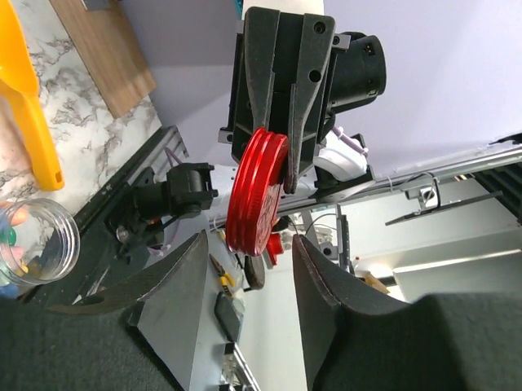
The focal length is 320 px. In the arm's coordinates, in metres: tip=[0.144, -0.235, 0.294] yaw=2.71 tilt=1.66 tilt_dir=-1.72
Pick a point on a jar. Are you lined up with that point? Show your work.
Jar: pixel (38, 248)
Where the gripper would land, going straight down: (249, 239)
Offset right in the picture ≈ 0.012 m, ignoring height (the point only appears left of the landing spot because of the viewpoint)
Offset up in the picture ≈ 0.069 m, ignoring height (the point only appears below the landing spot because of the viewpoint)
Picture right, in the arm's axes = (cos(yaw), sin(yaw)) = (cos(2.71), sin(2.71)) = (-0.908, 0.418)
Picture up, in the arm's axes = (-sin(yaw), cos(yaw)) = (-0.418, -0.908)
Move = offset right × picture right + offset up × picture up = 0.012 × (-0.908, 0.418) + 0.069 × (-0.418, -0.908) = (-0.040, -0.058) m
New position = tip + move = (0.144, -0.235) + (-0.040, -0.058) = (0.104, -0.293) m
Distance to move = √((-0.040)² + (-0.058)²) = 0.070 m
Lined up (within 0.02 m)? 0.070 ≥ 0.02, so no
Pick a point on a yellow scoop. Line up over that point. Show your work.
Yellow scoop: pixel (19, 81)
Where the gripper would land, going straight down: (249, 239)
Offset right in the picture ≈ -0.096 m
Offset up in the picture ≈ 0.239 m
Picture right, in the arm's axes = (cos(yaw), sin(yaw)) = (cos(2.71), sin(2.71)) = (-0.908, 0.418)
Picture up, in the arm's axes = (-sin(yaw), cos(yaw)) = (-0.418, -0.908)
Move = offset right × picture right + offset up × picture up = -0.096 × (-0.908, 0.418) + 0.239 × (-0.418, -0.908) = (-0.013, -0.257) m
New position = tip + move = (0.144, -0.235) + (-0.013, -0.257) = (0.131, -0.492) m
Distance to move = √((-0.013)² + (-0.257)²) = 0.257 m
Lined up before the move (within 0.02 m)? 0.257 ≥ 0.02, so no
